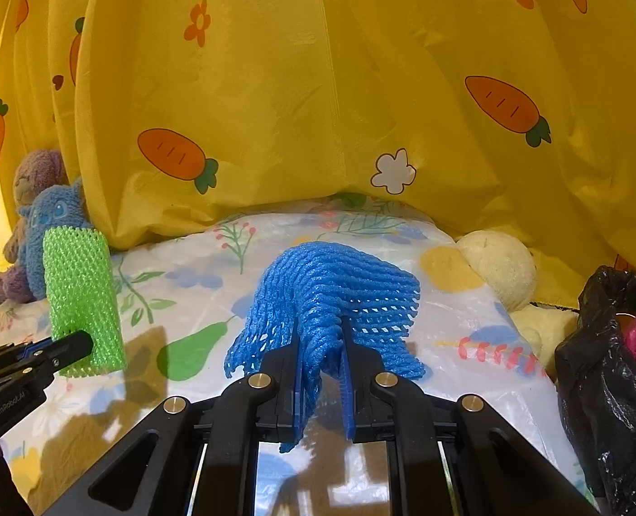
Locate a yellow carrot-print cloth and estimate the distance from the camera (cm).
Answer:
[322,100], 29.4 cm

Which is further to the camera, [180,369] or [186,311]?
[186,311]

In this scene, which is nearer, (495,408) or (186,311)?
(495,408)

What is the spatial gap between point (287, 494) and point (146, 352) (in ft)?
0.668

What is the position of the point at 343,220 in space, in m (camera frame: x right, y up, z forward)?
(0.038, 0.056, 0.409)

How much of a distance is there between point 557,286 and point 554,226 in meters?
0.108

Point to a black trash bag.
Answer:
(612, 394)

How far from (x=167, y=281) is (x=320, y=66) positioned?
34.2 centimetres

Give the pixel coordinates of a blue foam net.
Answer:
(336,281)

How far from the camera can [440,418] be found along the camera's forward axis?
65mm

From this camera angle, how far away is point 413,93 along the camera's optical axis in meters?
0.333

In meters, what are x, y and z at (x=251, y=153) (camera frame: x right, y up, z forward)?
(-0.094, 0.148, 0.366)

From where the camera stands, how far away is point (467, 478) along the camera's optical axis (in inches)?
1.79

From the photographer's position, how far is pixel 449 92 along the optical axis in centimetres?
35.7

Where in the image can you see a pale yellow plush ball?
[497, 262]

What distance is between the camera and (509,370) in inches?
7.08

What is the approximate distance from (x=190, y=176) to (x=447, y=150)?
42.5 cm

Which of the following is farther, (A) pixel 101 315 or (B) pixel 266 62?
(B) pixel 266 62

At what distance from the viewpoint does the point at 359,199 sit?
1.425 ft

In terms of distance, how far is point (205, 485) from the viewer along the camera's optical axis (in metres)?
0.040

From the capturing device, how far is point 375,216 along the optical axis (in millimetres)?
407
